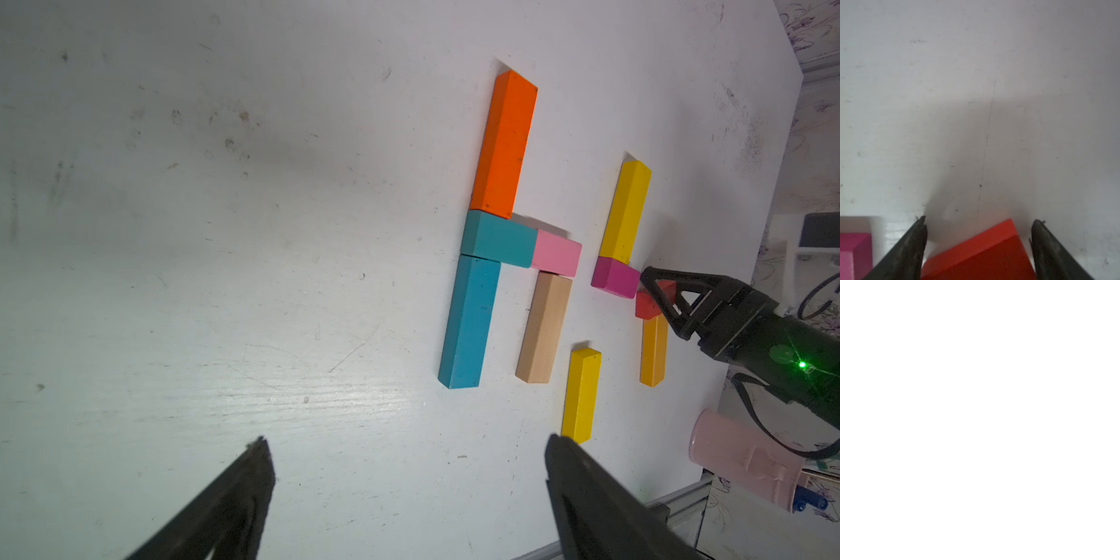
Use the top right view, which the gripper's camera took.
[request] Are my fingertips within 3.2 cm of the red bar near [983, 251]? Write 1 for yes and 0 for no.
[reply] 1
